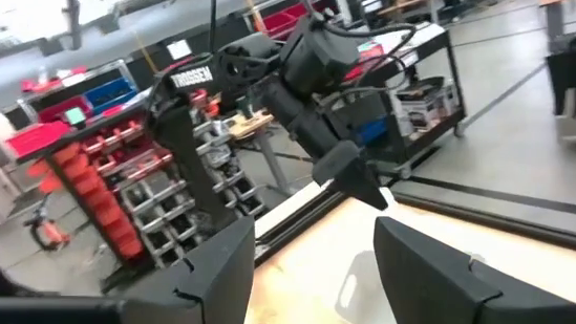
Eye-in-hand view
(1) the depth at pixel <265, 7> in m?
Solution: 5.21
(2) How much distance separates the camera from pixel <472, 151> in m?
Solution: 2.48
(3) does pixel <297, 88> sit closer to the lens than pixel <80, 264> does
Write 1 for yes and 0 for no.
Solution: 1
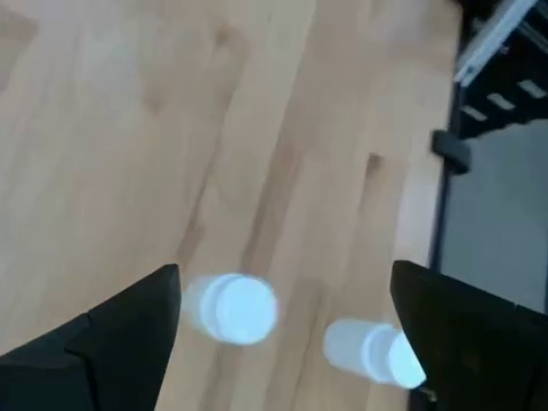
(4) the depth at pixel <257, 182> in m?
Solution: 0.29
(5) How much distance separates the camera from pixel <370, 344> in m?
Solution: 0.25
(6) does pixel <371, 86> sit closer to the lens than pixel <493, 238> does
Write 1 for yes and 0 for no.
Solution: 1
